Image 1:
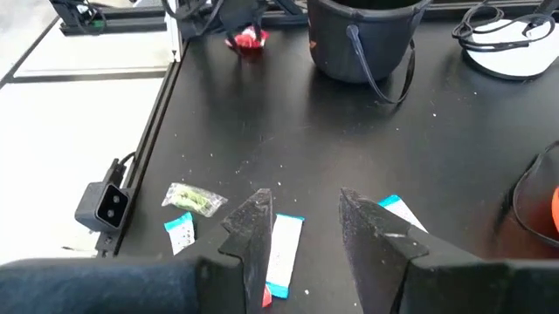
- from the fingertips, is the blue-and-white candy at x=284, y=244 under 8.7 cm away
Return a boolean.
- false
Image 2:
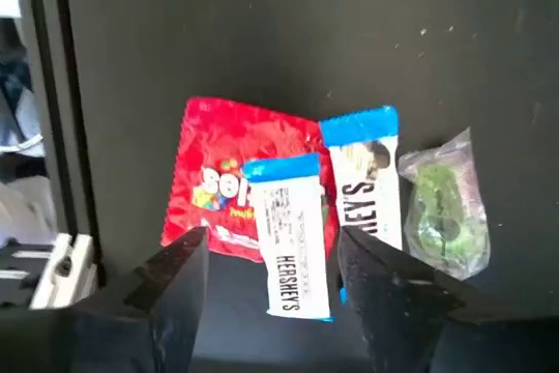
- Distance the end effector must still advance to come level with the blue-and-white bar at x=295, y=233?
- 4.3 cm
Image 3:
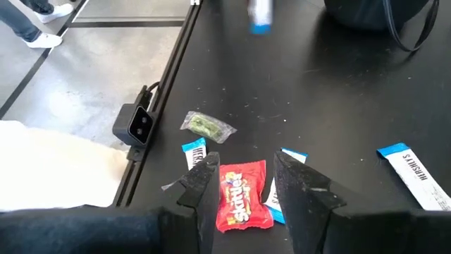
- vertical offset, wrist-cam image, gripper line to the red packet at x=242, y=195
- down 10.9 cm
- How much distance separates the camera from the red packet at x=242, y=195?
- 25.9 cm
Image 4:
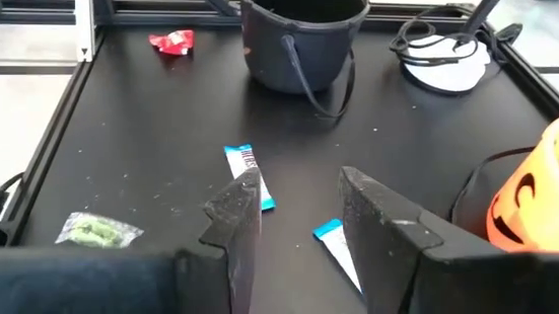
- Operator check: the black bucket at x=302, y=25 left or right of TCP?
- right
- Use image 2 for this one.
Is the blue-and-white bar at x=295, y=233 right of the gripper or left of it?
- right
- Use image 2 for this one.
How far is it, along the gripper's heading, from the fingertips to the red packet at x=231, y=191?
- 5.2 cm
